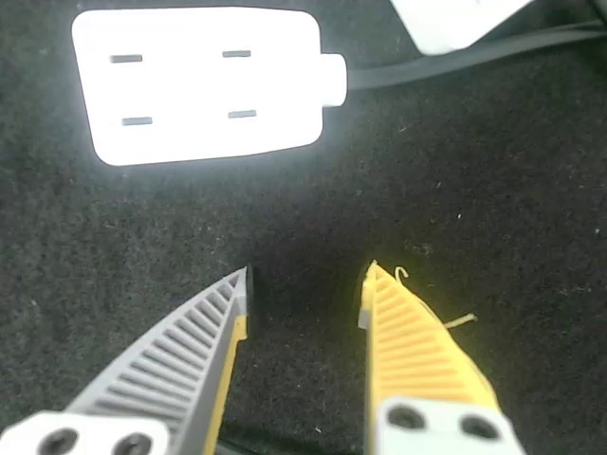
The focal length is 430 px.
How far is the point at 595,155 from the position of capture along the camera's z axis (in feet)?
0.388

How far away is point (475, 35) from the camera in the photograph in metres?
0.091

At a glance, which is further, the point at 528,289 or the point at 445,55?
the point at 528,289

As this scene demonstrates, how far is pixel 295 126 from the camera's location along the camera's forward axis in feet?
0.309

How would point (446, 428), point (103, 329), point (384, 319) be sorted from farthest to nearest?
point (103, 329)
point (384, 319)
point (446, 428)

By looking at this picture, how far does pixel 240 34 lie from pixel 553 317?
4.76 inches

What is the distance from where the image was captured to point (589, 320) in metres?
0.133

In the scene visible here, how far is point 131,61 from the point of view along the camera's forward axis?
3.31 inches

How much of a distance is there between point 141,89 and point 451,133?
0.252ft

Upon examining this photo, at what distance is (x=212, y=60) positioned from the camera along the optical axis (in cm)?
8.6

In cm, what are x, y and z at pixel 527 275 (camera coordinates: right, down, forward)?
(6.9, 1.6, 12.7)

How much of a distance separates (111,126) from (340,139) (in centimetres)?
5.5

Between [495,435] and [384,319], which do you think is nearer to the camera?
[495,435]

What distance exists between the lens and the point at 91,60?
83 millimetres

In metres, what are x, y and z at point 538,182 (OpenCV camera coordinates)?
(0.067, -0.010, 0.119)

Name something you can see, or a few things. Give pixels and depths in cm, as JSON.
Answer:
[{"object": "white rectangular outlet socket", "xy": [204, 80], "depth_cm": 8.7}]

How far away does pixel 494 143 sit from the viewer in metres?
0.115

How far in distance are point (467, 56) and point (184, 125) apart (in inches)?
2.76
